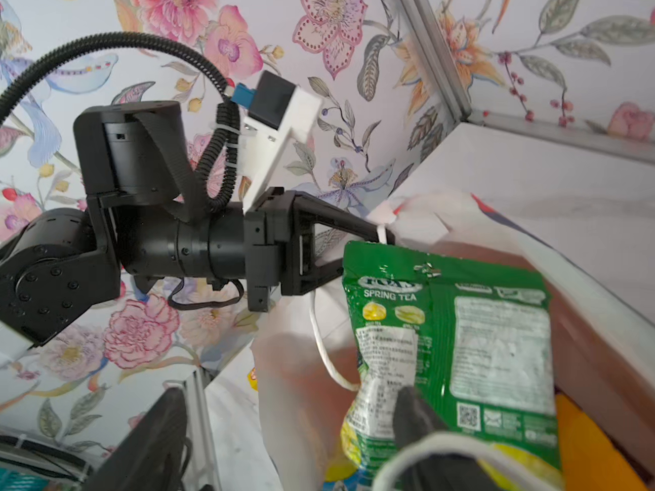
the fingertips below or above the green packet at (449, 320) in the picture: Below.
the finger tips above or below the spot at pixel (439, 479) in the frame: Above.
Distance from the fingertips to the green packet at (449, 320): 89 mm.
